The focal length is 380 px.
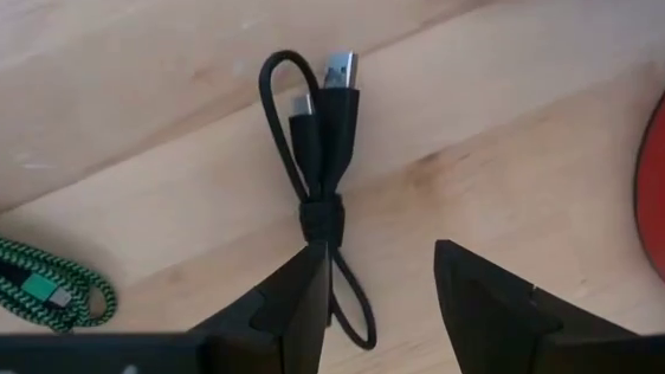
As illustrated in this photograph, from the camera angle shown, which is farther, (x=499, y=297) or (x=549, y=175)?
(x=549, y=175)

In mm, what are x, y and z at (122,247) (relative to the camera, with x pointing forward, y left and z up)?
(158, 85, -25)

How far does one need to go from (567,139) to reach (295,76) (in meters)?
0.116

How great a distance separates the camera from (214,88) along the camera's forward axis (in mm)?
146

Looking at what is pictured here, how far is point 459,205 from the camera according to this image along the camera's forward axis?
161 millimetres

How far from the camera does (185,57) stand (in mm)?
144

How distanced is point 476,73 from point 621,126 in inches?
2.73

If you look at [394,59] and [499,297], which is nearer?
[499,297]

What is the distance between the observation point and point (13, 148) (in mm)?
148

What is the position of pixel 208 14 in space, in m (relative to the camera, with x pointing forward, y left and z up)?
(0.141, 0.044, 0.062)

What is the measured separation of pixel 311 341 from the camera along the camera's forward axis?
3.13 inches

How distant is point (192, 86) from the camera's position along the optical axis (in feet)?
0.479

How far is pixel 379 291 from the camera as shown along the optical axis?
16.8 cm

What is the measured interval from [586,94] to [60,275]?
222 mm

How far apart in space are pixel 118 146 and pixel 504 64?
0.503 ft

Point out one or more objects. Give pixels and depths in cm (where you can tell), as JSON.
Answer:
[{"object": "pale wooden worktop", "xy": [109, 83], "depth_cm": 14.4}, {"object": "green braided cable", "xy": [39, 287]}, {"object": "black bundled USB cable", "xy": [317, 154]}]

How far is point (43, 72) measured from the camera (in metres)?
0.143
